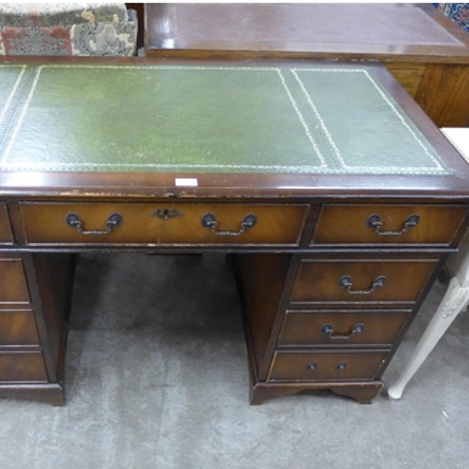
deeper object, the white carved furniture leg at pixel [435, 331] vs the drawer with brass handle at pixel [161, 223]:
white carved furniture leg
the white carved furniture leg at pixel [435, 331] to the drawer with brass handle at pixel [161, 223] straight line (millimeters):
729
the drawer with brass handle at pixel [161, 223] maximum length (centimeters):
50.5
